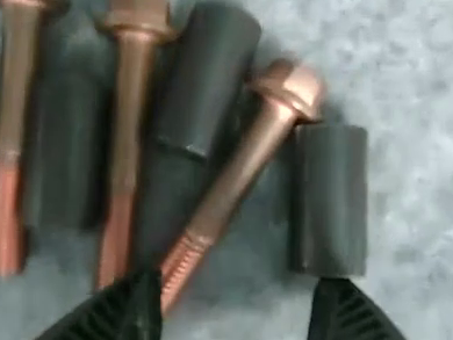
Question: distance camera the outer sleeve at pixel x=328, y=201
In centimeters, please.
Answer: 11.4cm

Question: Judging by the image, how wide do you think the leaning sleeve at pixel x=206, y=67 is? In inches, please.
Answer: 0.6in

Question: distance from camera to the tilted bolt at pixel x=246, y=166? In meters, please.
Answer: 0.120m

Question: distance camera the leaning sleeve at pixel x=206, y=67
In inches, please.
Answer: 4.6in

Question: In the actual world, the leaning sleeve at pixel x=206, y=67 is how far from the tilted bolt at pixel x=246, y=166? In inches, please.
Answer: 0.9in

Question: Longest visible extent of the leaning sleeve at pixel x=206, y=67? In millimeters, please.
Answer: 35mm

